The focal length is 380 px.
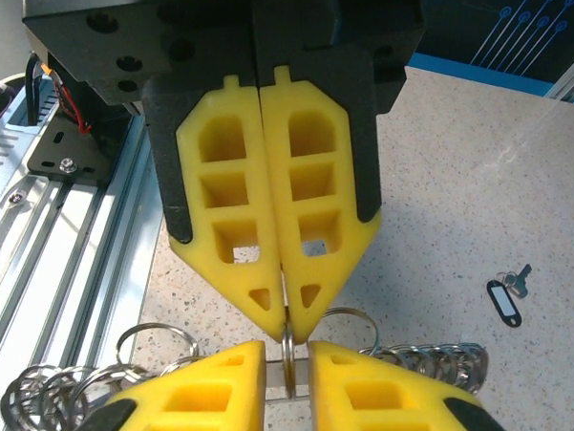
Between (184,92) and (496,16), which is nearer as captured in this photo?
(184,92)

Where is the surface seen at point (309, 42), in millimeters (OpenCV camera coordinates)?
(5, -39, 85)

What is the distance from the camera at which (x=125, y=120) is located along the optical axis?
385 mm

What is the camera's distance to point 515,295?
1.248 ft

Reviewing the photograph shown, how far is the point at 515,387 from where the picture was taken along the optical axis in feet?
1.048

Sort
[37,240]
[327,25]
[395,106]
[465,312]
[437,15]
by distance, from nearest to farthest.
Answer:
[327,25] < [37,240] < [465,312] < [395,106] < [437,15]

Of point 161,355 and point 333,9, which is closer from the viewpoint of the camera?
point 333,9

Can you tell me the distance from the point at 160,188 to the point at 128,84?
4.3 centimetres

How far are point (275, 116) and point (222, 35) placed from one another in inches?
0.95

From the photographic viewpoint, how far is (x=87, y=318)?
0.274 meters

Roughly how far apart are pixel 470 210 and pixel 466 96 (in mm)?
258

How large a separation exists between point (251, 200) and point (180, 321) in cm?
22.9

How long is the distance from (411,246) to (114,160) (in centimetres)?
30.8

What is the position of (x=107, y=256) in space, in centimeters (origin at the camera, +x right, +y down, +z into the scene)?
(-15.0, 3.4, 30.7)

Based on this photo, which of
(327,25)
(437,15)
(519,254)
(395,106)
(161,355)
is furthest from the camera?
(437,15)

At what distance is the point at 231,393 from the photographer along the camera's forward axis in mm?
66

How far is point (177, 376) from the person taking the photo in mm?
72

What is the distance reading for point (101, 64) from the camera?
0.320 feet

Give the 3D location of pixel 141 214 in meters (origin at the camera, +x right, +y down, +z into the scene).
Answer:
(-0.133, -0.001, 0.341)

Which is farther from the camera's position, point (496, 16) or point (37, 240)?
point (496, 16)

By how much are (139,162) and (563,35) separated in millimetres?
747

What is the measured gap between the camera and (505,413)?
11.96 inches

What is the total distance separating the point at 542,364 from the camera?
1.114ft
